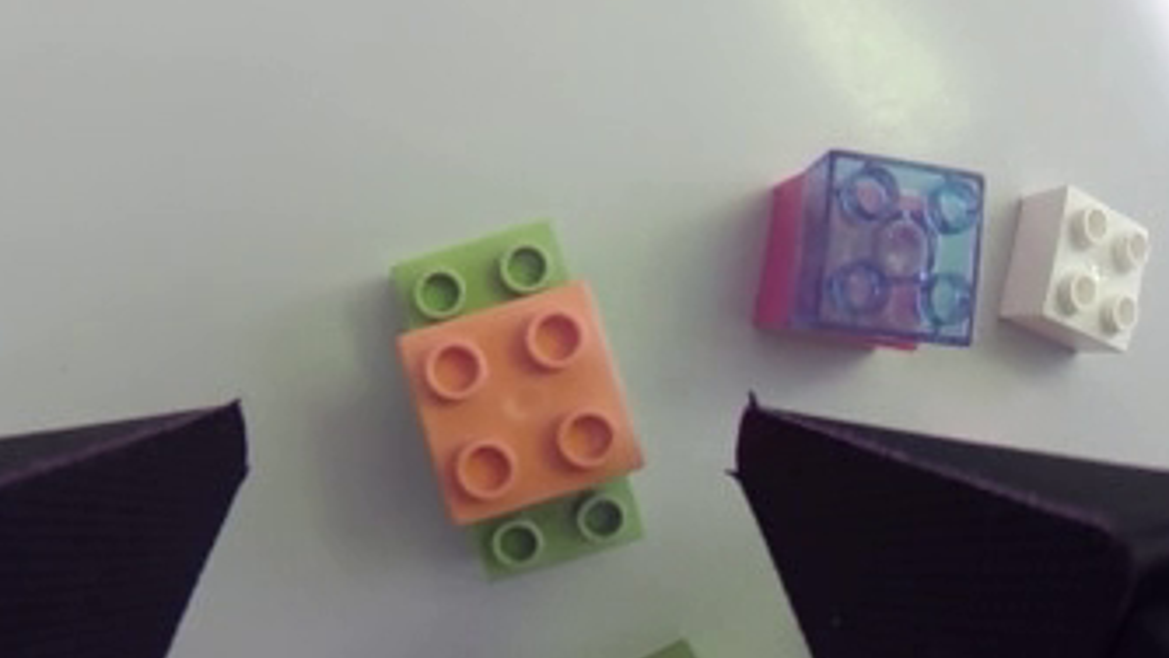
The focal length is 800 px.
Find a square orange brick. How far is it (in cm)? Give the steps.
Position in the image: (509, 369)
Endpoints: (423, 433), (614, 374)
Span in pixels = sqrt((614 - 423)^2 + (433 - 374)^2) = 200 px
Actual span: about 3.2 cm
Depth = focal length * actual span / span in pixels = 800 * 3.2 / 200 = 12.8 cm
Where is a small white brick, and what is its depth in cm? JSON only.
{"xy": [1086, 246], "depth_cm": 14.2}
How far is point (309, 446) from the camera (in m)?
0.159
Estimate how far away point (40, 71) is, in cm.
16.9
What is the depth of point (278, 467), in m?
0.158
